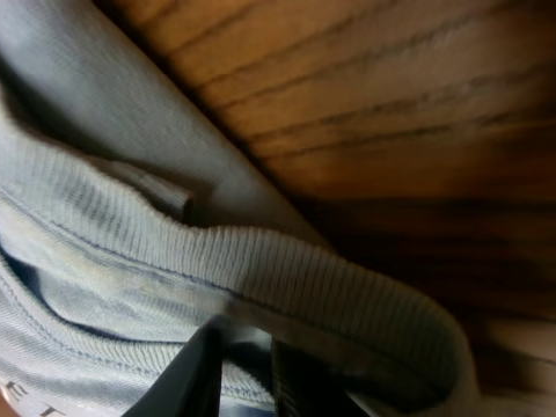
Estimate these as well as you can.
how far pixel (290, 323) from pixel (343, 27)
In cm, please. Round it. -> 6 cm
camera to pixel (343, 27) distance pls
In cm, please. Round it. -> 6 cm
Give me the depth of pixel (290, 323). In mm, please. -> 80 mm
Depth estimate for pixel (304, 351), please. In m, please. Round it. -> 0.08 m
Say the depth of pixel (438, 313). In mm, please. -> 73 mm
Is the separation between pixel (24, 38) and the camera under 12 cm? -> yes
